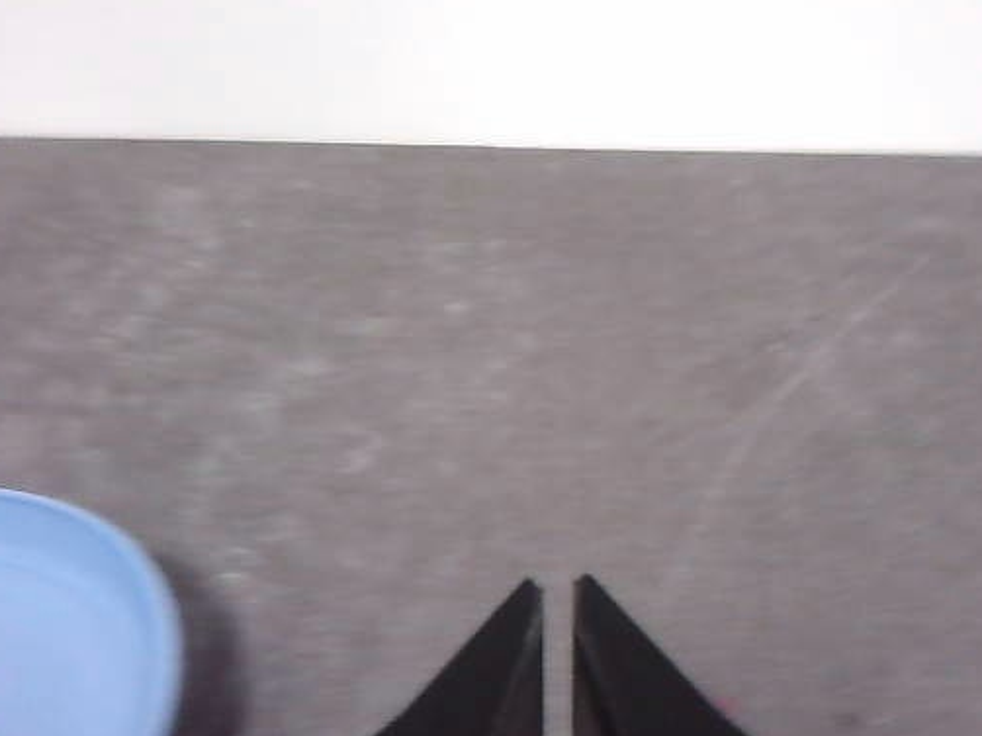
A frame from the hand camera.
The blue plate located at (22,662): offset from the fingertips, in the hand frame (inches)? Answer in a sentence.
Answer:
It needs 6.1 in left, 3.7 in down and 4.3 in forward.
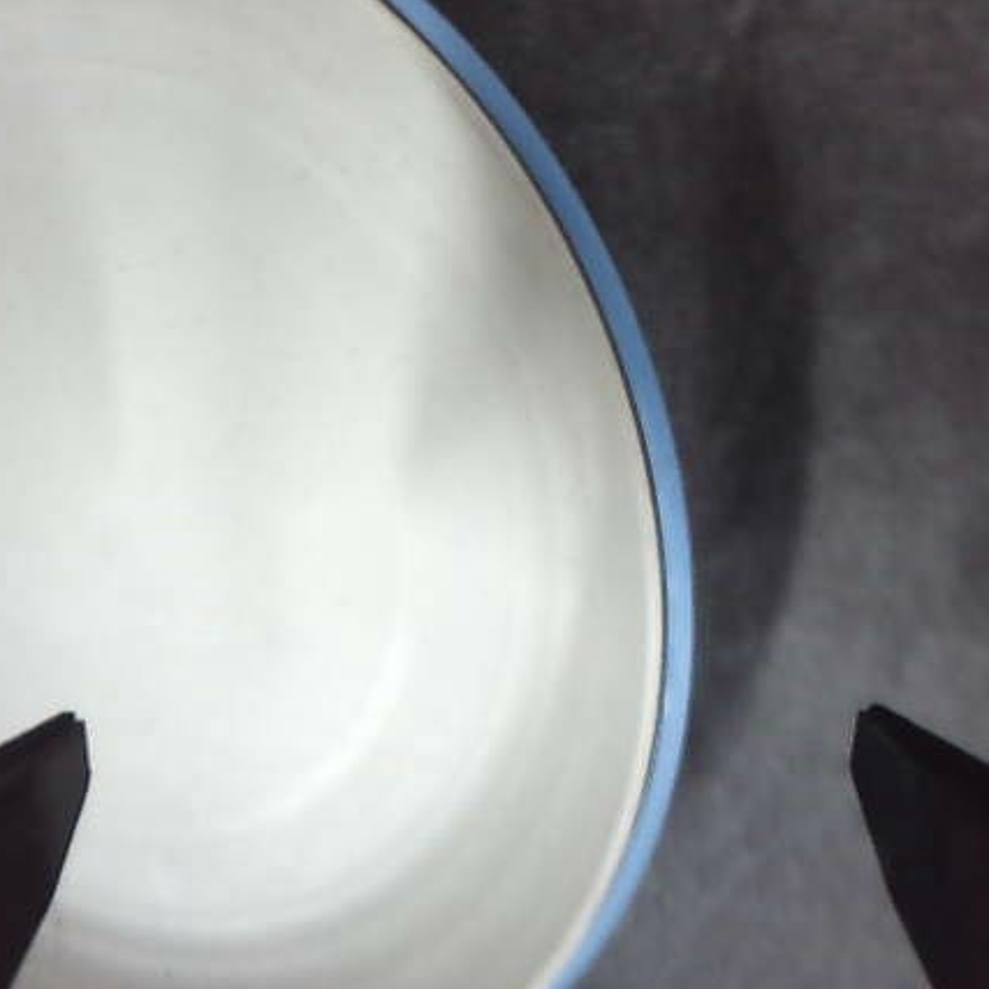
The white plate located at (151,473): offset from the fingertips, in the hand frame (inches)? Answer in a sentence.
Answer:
It needs 2.2 in left, 0.3 in up and 2.7 in forward.
